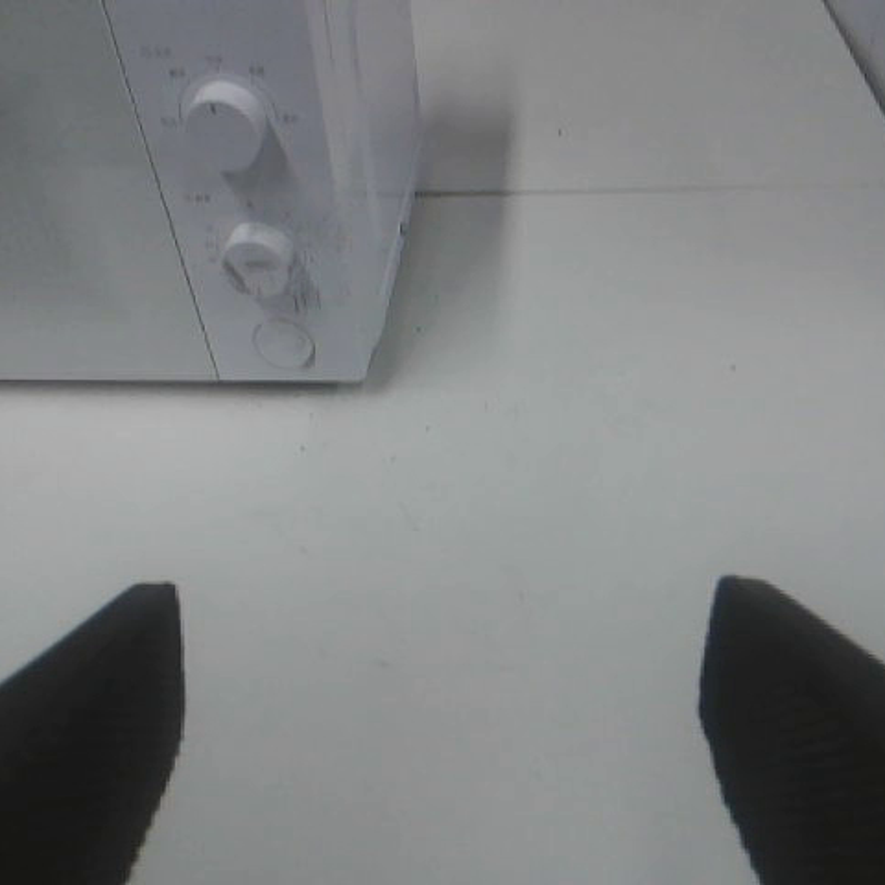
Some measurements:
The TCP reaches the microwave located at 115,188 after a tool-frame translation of 159 millimetres left, 7 millimetres up and 386 millimetres forward.
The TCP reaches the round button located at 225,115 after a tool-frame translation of 92 millimetres left, 45 millimetres up and 345 millimetres forward.
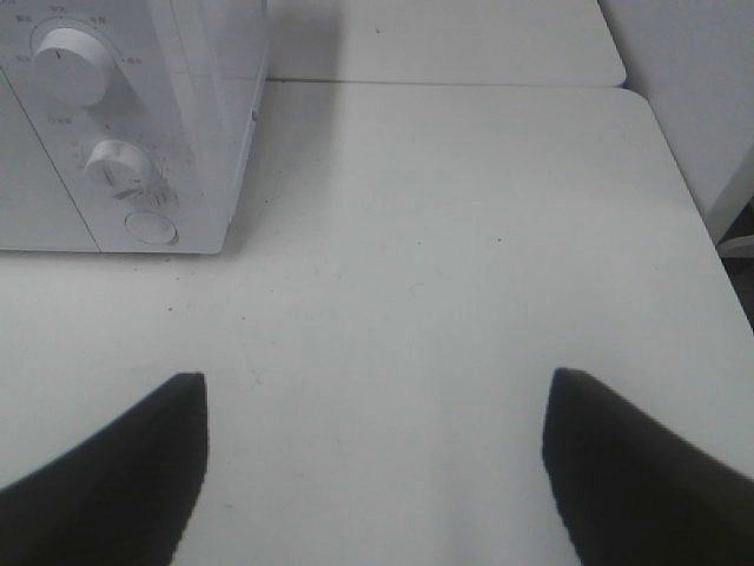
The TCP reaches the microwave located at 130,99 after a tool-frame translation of 137 millimetres left, 36 millimetres up and 253 millimetres forward.
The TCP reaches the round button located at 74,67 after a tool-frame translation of 152 millimetres left, 55 millimetres up and 224 millimetres forward.
